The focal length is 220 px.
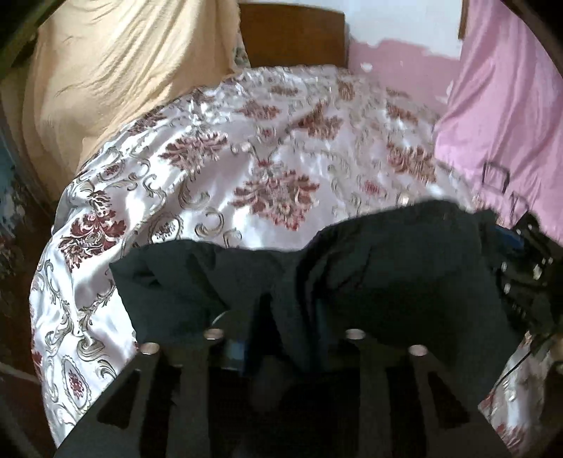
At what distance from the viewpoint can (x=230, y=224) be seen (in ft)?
1.07

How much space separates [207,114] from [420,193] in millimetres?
661

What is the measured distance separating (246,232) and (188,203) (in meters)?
0.12

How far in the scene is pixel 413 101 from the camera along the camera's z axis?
69.9 cm

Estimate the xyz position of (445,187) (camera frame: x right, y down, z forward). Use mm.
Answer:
(390, -117, 396)

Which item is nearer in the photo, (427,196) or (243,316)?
(243,316)

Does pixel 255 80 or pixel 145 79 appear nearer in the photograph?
pixel 145 79

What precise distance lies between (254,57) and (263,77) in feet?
0.85

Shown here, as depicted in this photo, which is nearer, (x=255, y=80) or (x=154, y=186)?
(x=154, y=186)

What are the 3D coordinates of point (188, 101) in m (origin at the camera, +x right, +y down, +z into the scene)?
(-0.353, -0.507, 0.638)

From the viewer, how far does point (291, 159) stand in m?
0.44

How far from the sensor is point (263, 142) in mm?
440

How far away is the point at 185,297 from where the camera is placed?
5.60 inches

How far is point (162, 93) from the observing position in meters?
0.58

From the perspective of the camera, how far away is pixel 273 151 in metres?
0.45

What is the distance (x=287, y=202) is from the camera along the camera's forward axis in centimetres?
35.7

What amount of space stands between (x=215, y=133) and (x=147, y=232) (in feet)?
1.02

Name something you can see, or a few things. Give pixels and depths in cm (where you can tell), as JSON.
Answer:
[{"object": "wooden headboard", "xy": [292, 35]}, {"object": "floral satin bedspread", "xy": [267, 169], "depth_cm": 41.3}, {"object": "beige sheet", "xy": [116, 77]}, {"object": "black garment", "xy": [387, 274], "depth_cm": 14.8}]
